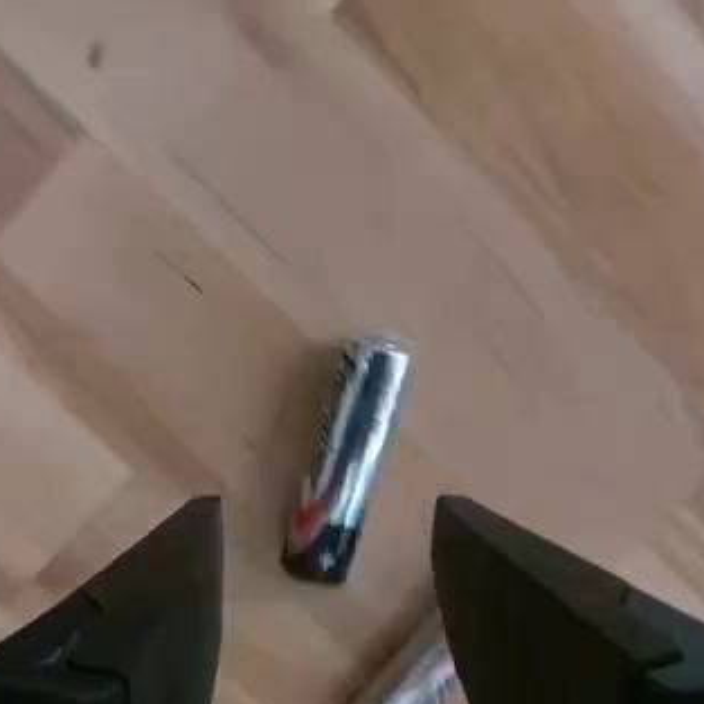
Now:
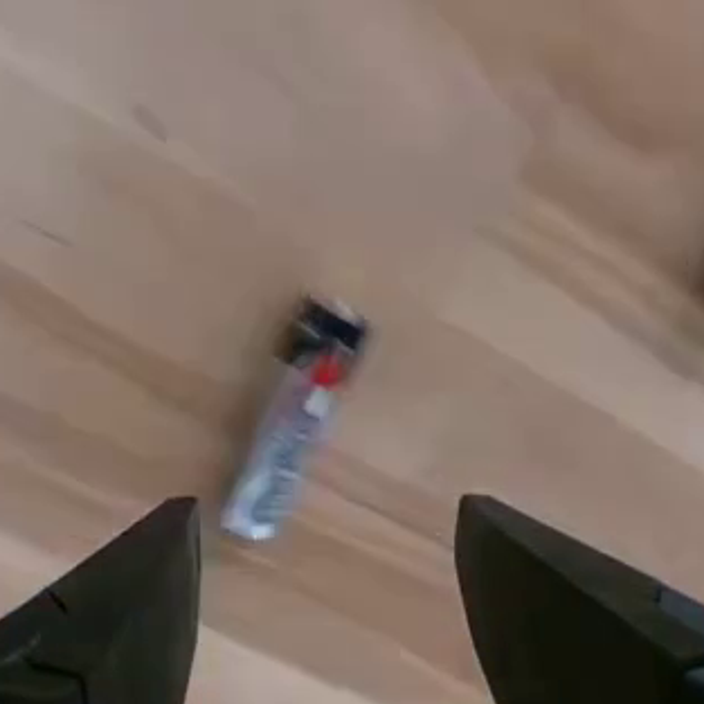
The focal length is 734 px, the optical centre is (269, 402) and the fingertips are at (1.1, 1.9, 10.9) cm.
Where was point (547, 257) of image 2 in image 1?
[692, 566]
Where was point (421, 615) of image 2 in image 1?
out of view
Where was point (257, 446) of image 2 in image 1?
[403, 685]
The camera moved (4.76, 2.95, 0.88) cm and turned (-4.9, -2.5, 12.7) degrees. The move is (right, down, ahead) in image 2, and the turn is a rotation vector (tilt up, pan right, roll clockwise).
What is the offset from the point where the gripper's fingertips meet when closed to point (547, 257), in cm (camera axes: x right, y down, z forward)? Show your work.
Match in image 1: (692, 566)
Lens distortion: small
Corrected for the turn = (692, 566) rotated by (4.9, 2.5, -12.7) degrees = (751, 404)
Shift in x = 751 - 547 = 204 px
Pixels from centre = 751 - 269 = 482 px
Depth = (focal length * move right - pixels from centre * move ahead) / shift = (734 * 4.76 - 482 * 0.88) / 204 = (3493.84 - 424.16) / 204 = 3069.68 / 204 = 15.0 cm
Right of the camera = (x - centre x) * depth / focal length = (547 - 269) * 15.0 / 734 = 5.7 cm
Down from the camera = (y - centre y) * depth / focal length = (257 - 402) * 15.0 / 734 = -3.0 cm
Offset = (right, down, depth) - fingertips = (5.7, -3.0, 15.0) - (1.1, 1.9, 10.9) = (4.6, -4.9, 4.1) cm
Between the fingers? no
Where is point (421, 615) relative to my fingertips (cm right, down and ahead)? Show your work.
Match in image 1: out of view, so can't triangulate
Depth ≈ 17.2 cm
Right of the camera = (x - centre x) * depth / focal length = (421 - 269) * 17.2 / 734 = 3.6 cm
Down from the camera = (y - centre y) * depth / focal length = (615 - 402) * 17.2 / 734 = 5.0 cm
Offset = (right, down, depth) - fingertips = (3.6, 5.0, 17.2) - (1.1, 1.9, 10.9) = (2.5, 3.1, 6.3) cm
Between the fingers? no
